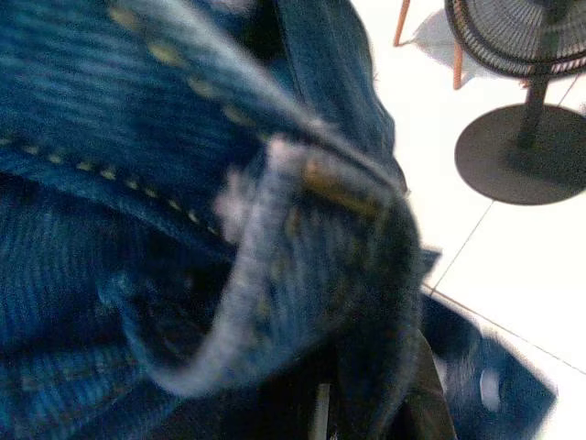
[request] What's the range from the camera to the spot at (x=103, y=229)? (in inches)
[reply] 2.5 in
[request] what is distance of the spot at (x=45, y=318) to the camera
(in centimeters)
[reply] 6.3 cm
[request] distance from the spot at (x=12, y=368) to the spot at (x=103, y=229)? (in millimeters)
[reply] 28 mm
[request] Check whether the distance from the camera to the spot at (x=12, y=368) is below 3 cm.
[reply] no
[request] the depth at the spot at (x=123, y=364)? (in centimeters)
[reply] 6.4 cm
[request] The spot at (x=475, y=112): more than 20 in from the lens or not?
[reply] yes
